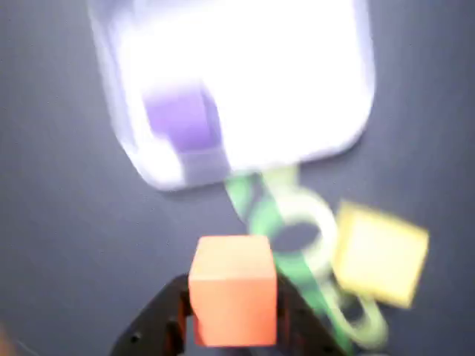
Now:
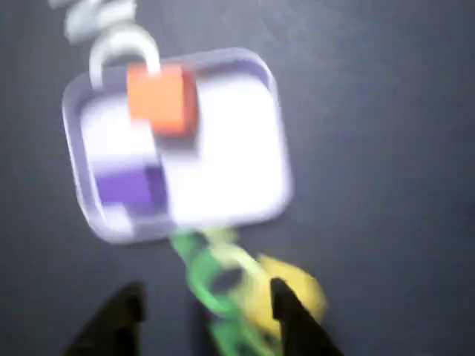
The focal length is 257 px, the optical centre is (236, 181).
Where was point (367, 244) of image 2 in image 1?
[468, 198]
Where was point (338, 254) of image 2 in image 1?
[433, 212]
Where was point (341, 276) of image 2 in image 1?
[439, 240]
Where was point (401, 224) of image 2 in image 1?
out of view
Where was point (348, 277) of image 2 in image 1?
[447, 241]
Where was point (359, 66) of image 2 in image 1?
out of view
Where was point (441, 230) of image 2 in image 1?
out of view
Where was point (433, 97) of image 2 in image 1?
out of view
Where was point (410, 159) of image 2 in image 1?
out of view
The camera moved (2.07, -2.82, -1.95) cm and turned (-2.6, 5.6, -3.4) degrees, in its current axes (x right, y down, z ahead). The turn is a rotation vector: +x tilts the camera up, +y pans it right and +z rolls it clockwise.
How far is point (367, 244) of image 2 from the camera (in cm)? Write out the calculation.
Same point in image 1: (468, 198)
Lens distortion: small
Corrected for the turn = (468, 198) rotated by (2.6, -5.6, 3.4) degrees = (424, 197)
Disparity in x = 424 - 367 = 57 px
Pixels from centre = 424 - 236 = 188 px
Depth = (focal length * move right - pixels from centre * move ahead) / disparity = (257 * 2.07 - 188 * (-1.95)) / 57 = (531.99 - (-366.6)) / 57 = 898.59 / 57 = 15.8 cm
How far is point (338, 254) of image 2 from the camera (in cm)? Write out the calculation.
Same point in image 1: (433, 212)
Lens distortion: small
Corrected for the turn = (433, 212) rotated by (2.6, -5.6, 3.4) degrees = (393, 209)
Disparity in x = 393 - 338 = 55 px
Pixels from centre = 393 - 236 = 157 px
Depth = (focal length * move right - pixels from centre * move ahead) / disparity = (257 * 2.07 - 157 * (-1.95)) / 55 = (531.99 - (-306.15)) / 55 = 838.14 / 55 = 15.2 cm
